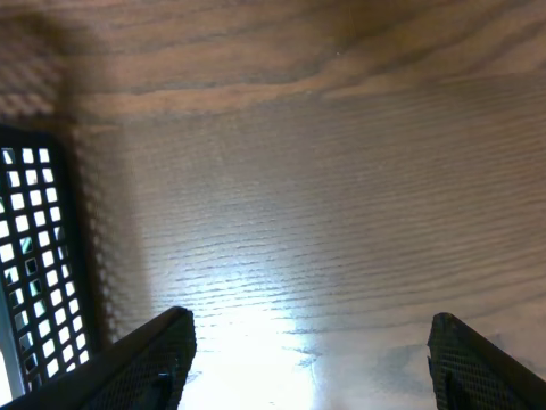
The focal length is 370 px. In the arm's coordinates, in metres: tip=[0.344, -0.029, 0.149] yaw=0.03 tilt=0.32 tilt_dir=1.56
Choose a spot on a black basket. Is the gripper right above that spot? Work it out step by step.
Black basket: at (10, 193)
Going straight down, the gripper lands at: (307, 229)
Error right in the picture ≈ -0.157 m
Error up in the picture ≈ 0.029 m
Picture right, in the arm's axes = (cos(yaw), sin(yaw)) = (cos(0.03), sin(0.03)) = (1.000, 0.030)
Picture up, in the arm's axes = (-sin(yaw), cos(yaw)) = (-0.030, 1.000)
Move = error right * picture right + error up * picture up = -0.157 * (1.000, 0.030) + 0.029 * (-0.030, 1.000) = (-0.158, 0.024) m
Goal = tip + move = (0.344, -0.029) + (-0.158, 0.024) = (0.186, -0.005) m
Distance to move = sqrt((-0.158)^2 + 0.024^2) = 0.160 m
Lined up (within 0.02 m)? 0.160 >= 0.02, so no
